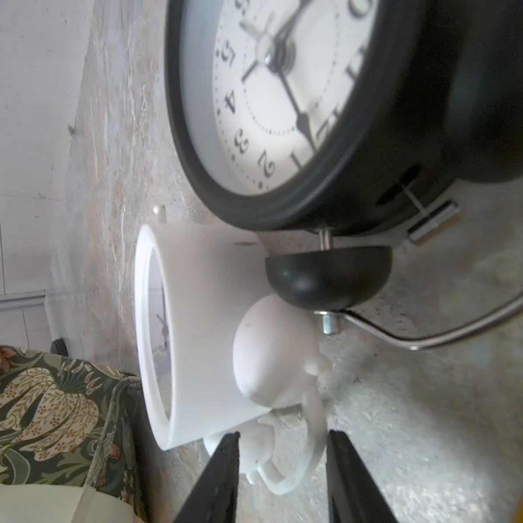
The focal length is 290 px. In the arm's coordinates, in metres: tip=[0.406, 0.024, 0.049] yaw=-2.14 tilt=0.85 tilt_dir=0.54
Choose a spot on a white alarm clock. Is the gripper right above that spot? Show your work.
White alarm clock: pixel (205, 339)
Spot straight below the gripper: (303, 430)
Offset right in the image ≈ -0.021 m
Offset up in the image ≈ 0.031 m
Image right, in the arm's axes = (cos(yaw), sin(yaw)) = (cos(-2.14), sin(-2.14)) = (-0.539, -0.842)
Image up, in the arm's axes = (-sin(yaw), cos(yaw)) = (0.842, -0.539)
Move = offset right · image right + offset up · image up = -0.021 · (-0.539, -0.842) + 0.031 · (0.842, -0.539) = (0.037, 0.001) m
Goal = tip + move = (0.406, 0.024) + (0.037, 0.001) = (0.443, 0.025) m
Distance to move = √(0.037² + 0.001²) = 0.037 m
Lined up (within 0.02 m)? 0.037 ≥ 0.02, so no
